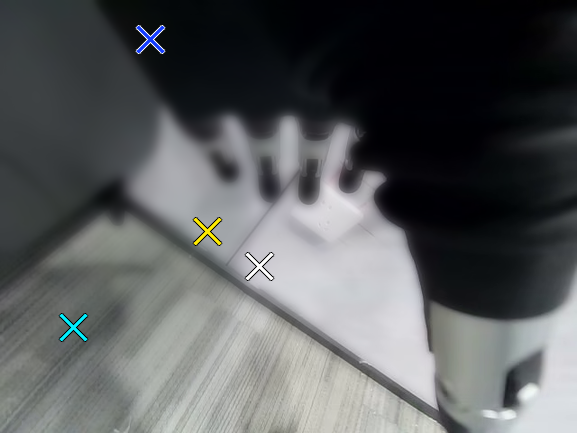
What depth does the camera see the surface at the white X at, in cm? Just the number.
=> 67.3
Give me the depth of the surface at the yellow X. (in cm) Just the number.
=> 67.0
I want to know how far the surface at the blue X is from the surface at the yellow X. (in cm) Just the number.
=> 64.3
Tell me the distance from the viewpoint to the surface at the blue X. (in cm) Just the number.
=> 5.4
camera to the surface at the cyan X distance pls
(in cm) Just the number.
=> 55.8
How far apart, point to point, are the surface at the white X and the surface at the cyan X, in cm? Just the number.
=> 39.1
